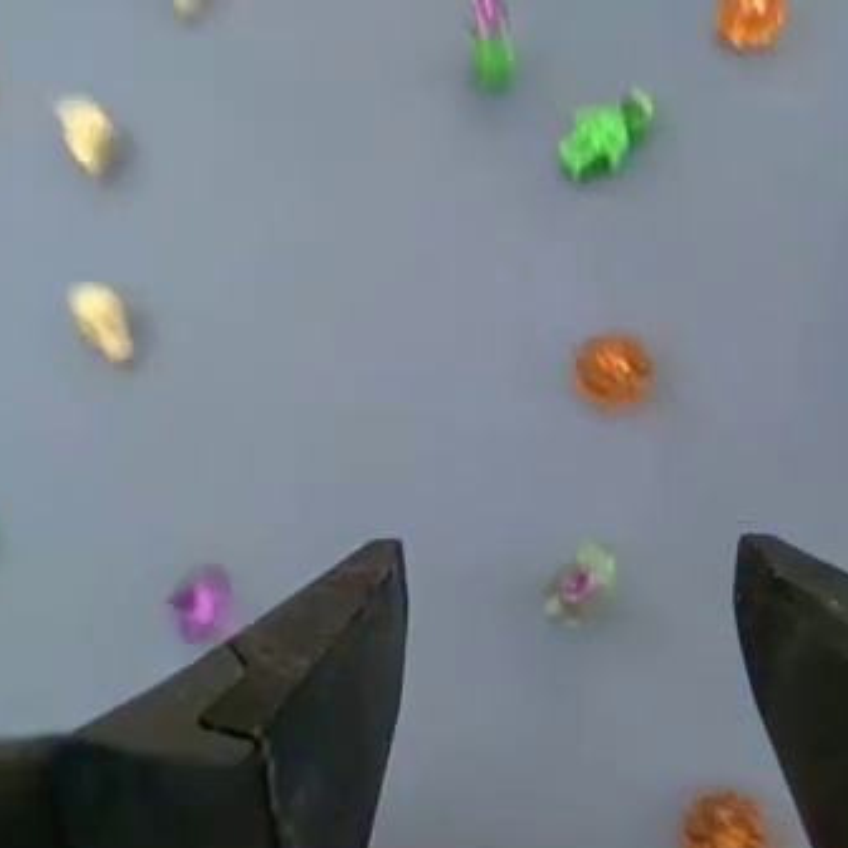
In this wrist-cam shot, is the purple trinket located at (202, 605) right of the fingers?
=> no
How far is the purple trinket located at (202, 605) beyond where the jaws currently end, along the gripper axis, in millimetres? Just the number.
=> 120
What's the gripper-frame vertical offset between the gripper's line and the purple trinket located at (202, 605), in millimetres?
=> down 75
